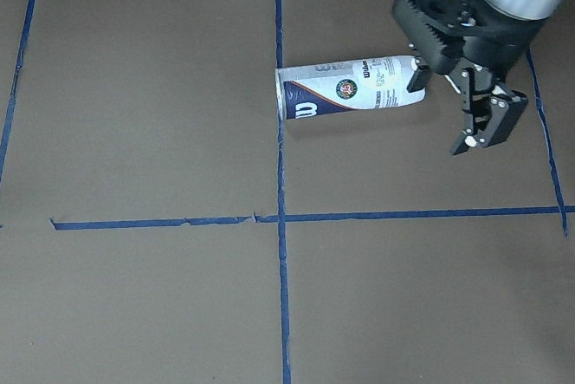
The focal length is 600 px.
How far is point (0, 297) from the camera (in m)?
0.774
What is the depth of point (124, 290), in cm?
78.4
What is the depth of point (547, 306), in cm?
80.3
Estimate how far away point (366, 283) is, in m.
0.801
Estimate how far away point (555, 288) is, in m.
0.811
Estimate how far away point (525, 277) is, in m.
0.813
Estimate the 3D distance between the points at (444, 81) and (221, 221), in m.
0.405
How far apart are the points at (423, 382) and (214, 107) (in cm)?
48.3
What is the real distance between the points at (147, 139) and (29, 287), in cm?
25.1
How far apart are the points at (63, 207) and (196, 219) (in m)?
0.182
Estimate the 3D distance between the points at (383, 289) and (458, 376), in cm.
14.2
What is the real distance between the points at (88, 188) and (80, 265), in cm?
10.9
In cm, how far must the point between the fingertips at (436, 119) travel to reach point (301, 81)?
25.0
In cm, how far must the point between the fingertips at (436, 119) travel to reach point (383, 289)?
26.4
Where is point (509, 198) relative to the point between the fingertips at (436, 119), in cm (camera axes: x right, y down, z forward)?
14.3, 10.4, 20.1
